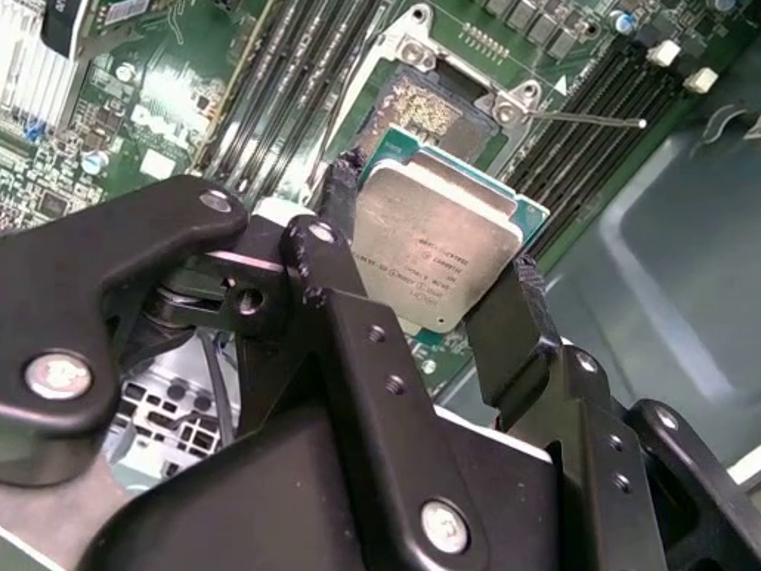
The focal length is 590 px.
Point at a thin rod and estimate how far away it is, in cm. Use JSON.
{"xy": [587, 117], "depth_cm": 24.6}
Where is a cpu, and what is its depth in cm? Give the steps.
Pixel: (442, 218)
Edge pixels: (357, 195), (497, 277)
Size in pixels = √((497 − 357)² + (277 − 195)²) = 162 px
Real size ≈ 4.2 cm
Depth = focal length × real size / size in pixels = 590 × 4.2 / 162 = 15.3 cm
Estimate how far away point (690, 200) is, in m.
0.232
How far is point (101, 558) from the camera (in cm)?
5.1
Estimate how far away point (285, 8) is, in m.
0.230
